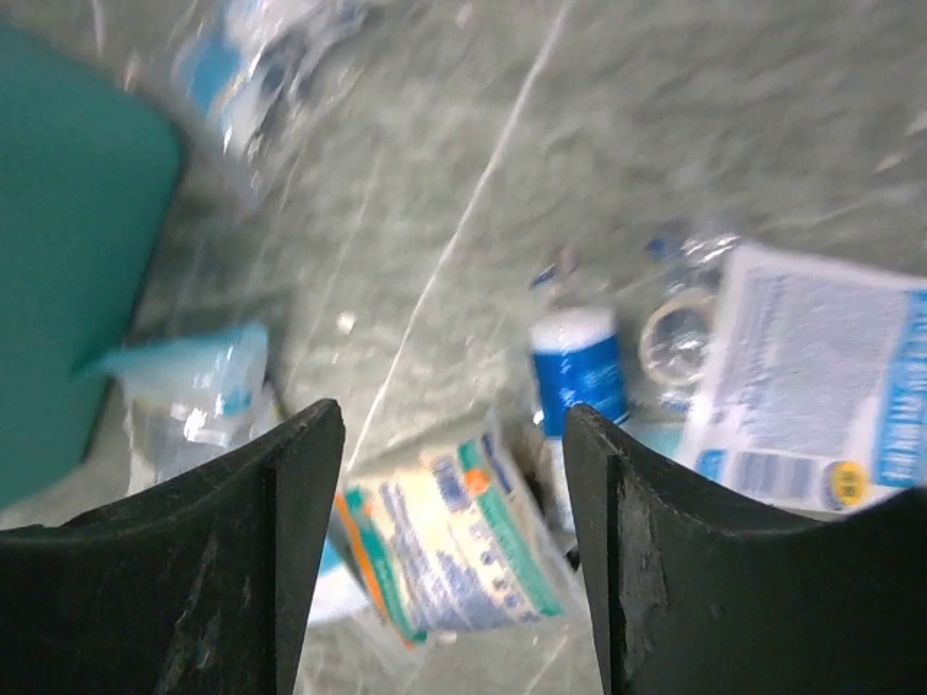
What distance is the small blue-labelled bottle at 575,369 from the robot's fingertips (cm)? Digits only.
6.2

